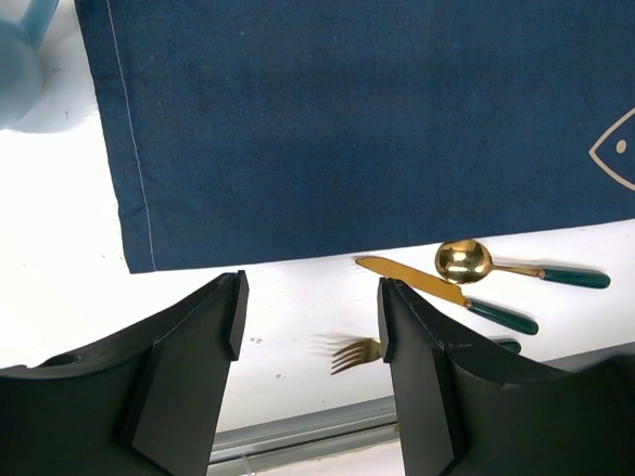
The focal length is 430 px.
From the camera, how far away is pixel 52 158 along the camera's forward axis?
0.281 meters

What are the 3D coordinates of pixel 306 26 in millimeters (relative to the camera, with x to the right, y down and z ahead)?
(-7, -143, 287)

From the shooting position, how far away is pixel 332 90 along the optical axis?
0.303m

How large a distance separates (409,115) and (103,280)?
256 mm

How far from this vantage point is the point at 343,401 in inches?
15.18

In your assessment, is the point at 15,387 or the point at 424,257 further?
the point at 424,257

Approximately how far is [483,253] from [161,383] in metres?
0.330

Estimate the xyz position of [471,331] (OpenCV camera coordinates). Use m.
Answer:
(0.035, 0.021, 0.095)

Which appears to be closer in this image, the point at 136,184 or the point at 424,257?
the point at 136,184

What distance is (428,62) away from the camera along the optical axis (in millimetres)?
310

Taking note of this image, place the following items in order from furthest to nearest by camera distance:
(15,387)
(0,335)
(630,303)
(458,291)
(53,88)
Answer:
(630,303) → (458,291) → (0,335) → (53,88) → (15,387)

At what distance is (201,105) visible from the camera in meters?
0.288

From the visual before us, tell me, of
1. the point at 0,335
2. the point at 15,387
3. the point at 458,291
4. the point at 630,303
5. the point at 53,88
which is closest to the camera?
the point at 15,387

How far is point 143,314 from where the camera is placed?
12.78 inches

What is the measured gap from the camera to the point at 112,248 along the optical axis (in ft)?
1.005

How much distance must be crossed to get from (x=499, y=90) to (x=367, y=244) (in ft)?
0.521

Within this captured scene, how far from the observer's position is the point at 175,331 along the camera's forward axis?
0.310 ft

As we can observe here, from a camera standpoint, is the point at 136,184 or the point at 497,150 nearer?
the point at 136,184

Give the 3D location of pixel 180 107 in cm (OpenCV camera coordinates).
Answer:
(-9.1, -8.7, 28.6)

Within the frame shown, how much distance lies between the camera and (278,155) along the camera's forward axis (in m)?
0.308

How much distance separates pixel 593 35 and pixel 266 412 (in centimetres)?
41.2

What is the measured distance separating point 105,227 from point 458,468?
0.292 m

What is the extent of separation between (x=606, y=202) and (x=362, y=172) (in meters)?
0.234
